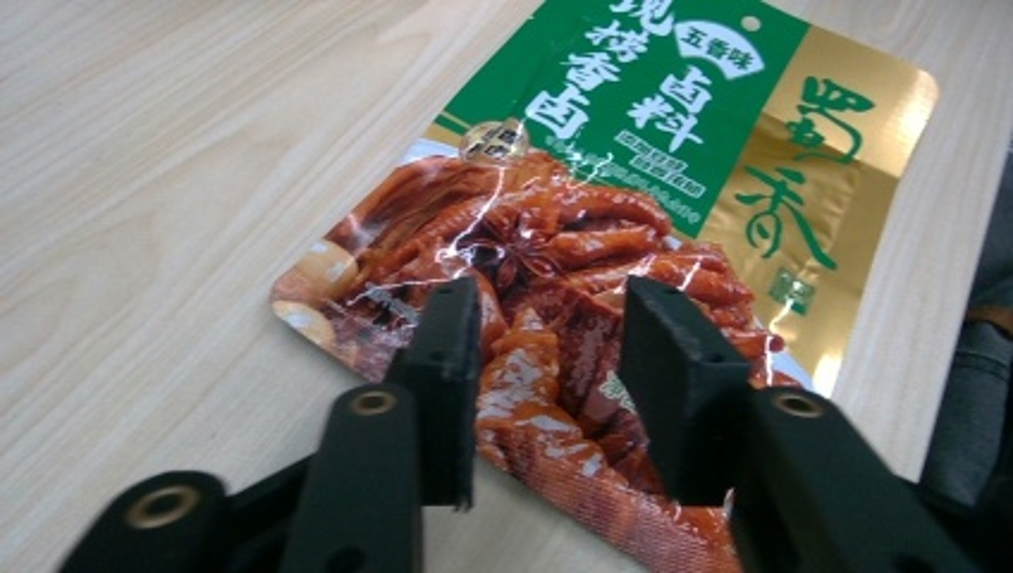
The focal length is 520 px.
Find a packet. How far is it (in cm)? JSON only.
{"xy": [670, 144], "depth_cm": 19.5}
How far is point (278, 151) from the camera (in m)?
0.19
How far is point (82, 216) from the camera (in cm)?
17.5
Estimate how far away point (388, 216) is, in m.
0.18
